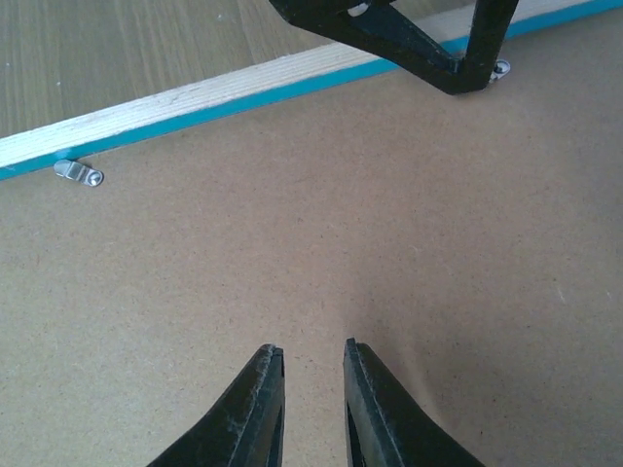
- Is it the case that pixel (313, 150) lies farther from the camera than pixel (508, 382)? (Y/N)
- Y.
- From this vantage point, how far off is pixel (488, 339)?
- 12.7 cm.
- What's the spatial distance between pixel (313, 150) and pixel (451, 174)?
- 5.4 cm.
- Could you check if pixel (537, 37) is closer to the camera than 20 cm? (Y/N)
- Y.
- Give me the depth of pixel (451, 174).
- 14.4 cm.
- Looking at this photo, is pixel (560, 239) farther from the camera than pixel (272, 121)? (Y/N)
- N.
